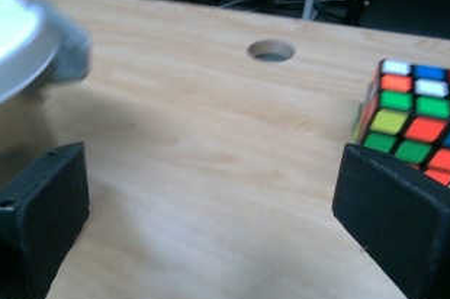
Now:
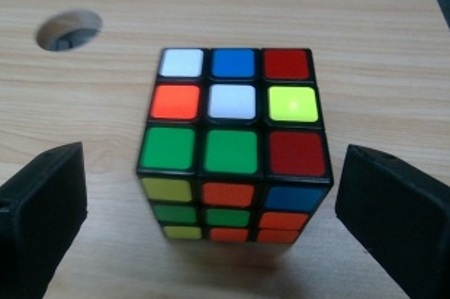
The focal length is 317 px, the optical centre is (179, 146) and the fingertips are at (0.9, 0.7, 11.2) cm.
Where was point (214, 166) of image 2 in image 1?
[423, 111]
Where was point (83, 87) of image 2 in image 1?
[286, 84]
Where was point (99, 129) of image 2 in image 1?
[300, 108]
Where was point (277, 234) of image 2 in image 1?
[438, 174]
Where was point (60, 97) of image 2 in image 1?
[271, 87]
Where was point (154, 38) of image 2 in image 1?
[336, 66]
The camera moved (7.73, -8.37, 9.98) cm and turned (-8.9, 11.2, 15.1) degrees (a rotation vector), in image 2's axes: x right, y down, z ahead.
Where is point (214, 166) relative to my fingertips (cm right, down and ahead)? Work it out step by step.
Match in image 1: (423, 111)
Lens distortion: small
Without the rotation = (423, 111) rotated by (8.9, -11.2, -15.1) degrees = (323, 16)
Parallax in y = 16 - 166 = -150 px
Pixels from centre = 16 - 146 = -130 px
Depth = (focal length × move down - pixels from centre × move ahead) / parallax = (317 × (-8.37) - (-130) × 9.98) / (-150) = (-2653.29 - (-1297.4)) / (-150) = -1355.89 / (-150) = 9.0 cm
Right of the camera = (x - centre x) × depth / focal length = (214 - 179) × 9.0 / 317 = 1.0 cm
Down from the camera = (y - centre y) × depth / focal length = (166 - 146) × 9.0 / 317 = 0.6 cm
From the fingertips = (right, down, depth) - fingertips = (1.0, 0.6, 9.0) - (0.9, 0.7, 11.2) = (0.1, -0.1, -2.2) cm
Would closing now pinch that exact spot? yes
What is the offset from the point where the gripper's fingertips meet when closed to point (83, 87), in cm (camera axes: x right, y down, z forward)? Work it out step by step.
Match in image 1: (286, 84)
Lens distortion: small
Without the rotation = (286, 84) rotated by (8.9, -11.2, -15.1) degrees = (198, 17)
Parallax in x = 198 - 83 = 115 px
Pixels from centre = 198 - 179 = 19 px
Depth = (focal length × move right - pixels from centre × move ahead) / parallax = (317 × 7.73 - 19 × 9.98) / 115 = (2450.41 - 189.62) / 115 = 2260.79 / 115 = 19.7 cm
Right of the camera = (x - centre x) × depth / focal length = (83 - 179) × 19.7 / 317 = -6.0 cm
Down from the camera = (y - centre y) × depth / focal length = (87 - 146) × 19.7 / 317 = -3.7 cm
From the fingertips = (right, down, depth) - fingertips = (-6.0, -3.7, 19.7) - (0.9, 0.7, 11.2) = (-6.9, -4.4, 8.5) cm
Would closing now pinch that exact spot? no
